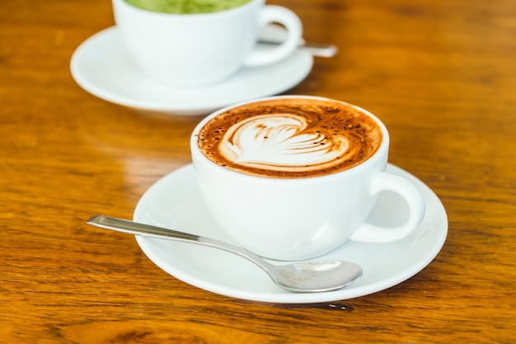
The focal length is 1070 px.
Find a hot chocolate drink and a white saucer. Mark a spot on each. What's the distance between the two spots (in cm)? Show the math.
Hot chocolate drink: pixel (291, 137), depth ≈ 54.7 cm
White saucer: pixel (248, 276), depth ≈ 51.2 cm
Gap across the image ≈ 7.1 cm
Depth gap = 54.7 - 51.2 = 3.5 cm
Straight-line distance = sqrt(gap across the image^2 + depth gap^2) = sqrt(7.1^2 + 3.5^2) = 7.9 cm
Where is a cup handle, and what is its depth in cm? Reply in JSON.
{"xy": [408, 196], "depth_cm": 51.1}
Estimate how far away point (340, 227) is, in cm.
51.8
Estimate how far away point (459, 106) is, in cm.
71.9
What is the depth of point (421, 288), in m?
0.519
